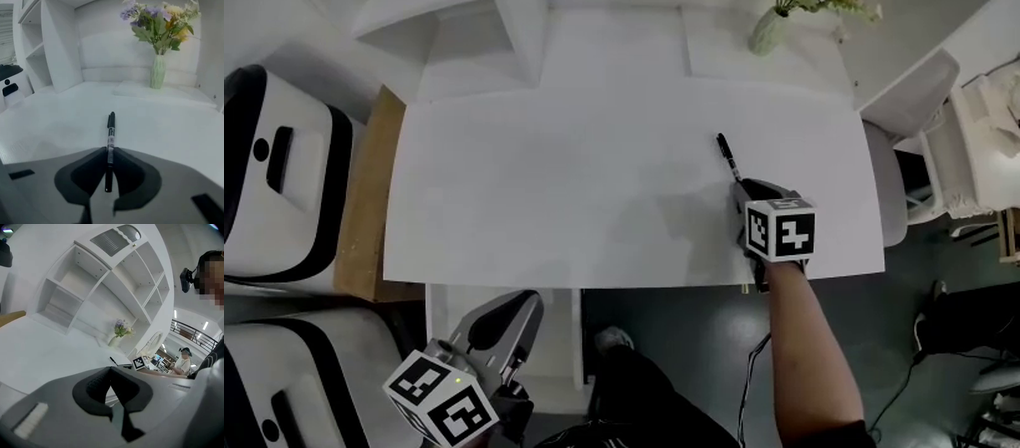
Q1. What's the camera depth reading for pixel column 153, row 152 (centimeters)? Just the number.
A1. 12.1

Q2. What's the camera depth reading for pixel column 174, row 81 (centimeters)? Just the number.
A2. 35.7

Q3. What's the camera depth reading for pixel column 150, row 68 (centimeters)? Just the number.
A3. 37.4

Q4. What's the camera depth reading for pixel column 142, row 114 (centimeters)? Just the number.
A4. 19.7

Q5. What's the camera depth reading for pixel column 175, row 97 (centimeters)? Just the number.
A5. 24.8

